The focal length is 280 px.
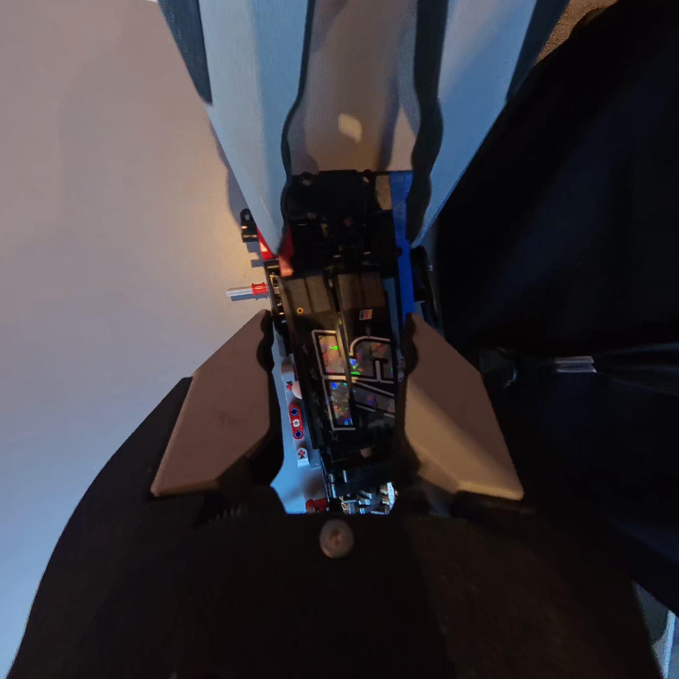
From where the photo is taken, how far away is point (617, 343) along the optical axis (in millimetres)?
135

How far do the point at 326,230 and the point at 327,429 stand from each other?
100 millimetres

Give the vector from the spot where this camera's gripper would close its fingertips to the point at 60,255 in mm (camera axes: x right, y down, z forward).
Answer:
(-159, -33, 10)

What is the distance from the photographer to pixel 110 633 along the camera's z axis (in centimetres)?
4.0

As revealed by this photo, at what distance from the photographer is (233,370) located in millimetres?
93

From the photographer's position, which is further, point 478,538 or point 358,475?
point 358,475

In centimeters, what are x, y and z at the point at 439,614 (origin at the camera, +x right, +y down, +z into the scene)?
(1.5, 4.0, 4.2)

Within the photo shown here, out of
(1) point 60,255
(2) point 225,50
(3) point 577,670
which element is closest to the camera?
(3) point 577,670

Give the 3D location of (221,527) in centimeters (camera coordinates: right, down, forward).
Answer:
(-2.1, 3.4, 5.1)

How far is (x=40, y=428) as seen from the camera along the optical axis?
6.73 inches

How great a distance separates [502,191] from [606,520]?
19.7cm

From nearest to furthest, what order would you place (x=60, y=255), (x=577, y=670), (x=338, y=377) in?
(x=577, y=670) < (x=338, y=377) < (x=60, y=255)

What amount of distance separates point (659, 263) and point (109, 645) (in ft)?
0.654

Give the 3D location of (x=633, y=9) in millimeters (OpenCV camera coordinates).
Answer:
(144, -161, 139)

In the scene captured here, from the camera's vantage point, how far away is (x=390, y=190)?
0.496 ft

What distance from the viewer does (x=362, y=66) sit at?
0.607 feet

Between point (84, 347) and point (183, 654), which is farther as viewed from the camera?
point (84, 347)

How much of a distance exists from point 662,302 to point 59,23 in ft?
1.054

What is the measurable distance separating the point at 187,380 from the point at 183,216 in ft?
0.427

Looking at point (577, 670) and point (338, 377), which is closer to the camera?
point (577, 670)

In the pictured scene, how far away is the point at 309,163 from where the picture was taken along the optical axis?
18.6cm

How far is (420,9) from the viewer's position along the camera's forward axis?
0.080 m

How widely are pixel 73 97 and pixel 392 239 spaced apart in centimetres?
18.8

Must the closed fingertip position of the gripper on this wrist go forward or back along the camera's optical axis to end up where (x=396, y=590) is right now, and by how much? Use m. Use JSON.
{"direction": "back", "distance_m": 0.108}

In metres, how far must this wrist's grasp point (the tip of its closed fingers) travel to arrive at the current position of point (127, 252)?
0.133

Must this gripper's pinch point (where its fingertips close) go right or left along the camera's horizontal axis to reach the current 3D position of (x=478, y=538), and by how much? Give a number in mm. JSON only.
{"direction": "right", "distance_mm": 25}

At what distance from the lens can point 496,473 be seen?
0.064 m
